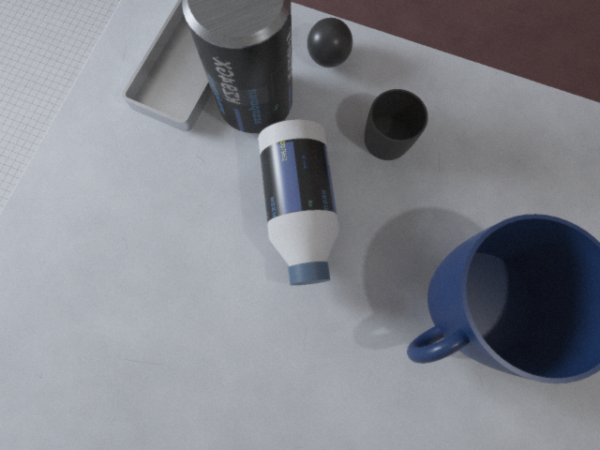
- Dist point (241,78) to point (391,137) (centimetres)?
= 14.4
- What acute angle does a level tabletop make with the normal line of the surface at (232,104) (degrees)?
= 0
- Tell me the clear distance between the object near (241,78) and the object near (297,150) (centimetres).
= 1.6
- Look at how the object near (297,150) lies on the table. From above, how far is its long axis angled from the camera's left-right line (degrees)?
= 83
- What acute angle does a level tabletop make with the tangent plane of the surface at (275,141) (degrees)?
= 31
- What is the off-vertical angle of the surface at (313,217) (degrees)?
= 75
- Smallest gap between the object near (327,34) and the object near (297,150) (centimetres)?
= 6.8
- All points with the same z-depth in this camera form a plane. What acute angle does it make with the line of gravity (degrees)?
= 77
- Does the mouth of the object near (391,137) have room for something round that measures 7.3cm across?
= No.
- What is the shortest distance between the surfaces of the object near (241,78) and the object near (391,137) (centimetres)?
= 6.5
